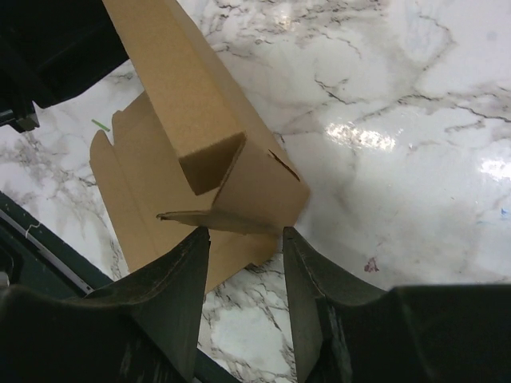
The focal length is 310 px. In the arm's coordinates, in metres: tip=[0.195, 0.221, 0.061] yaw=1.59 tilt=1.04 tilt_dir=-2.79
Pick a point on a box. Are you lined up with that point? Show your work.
Box: pixel (194, 159)
Where the gripper would land if lowered straight down: (255, 233)
Gap right in the image ≈ 0.014 m, after correcting for the viewing angle (in raw pixels, the point is left of the landing spot)
Gap up in the image ≈ 0.027 m
Image right, in the arm's axes = (cos(yaw), sin(yaw)) = (cos(1.59), sin(1.59)) = (-0.019, 1.000)
Image up, in the arm's axes = (-sin(yaw), cos(yaw)) = (-1.000, -0.019)
Move = gap right · image right + gap up · image up = 0.014 · (-0.019, 1.000) + 0.027 · (-1.000, -0.019) = (-0.027, 0.013) m
Target = tip + move = (0.195, 0.221) + (-0.027, 0.013) = (0.168, 0.234) m
Distance to move = √((-0.027)² + 0.013²) = 0.030 m
Lined up (within 0.02 m)? 0.030 ≥ 0.02, so no
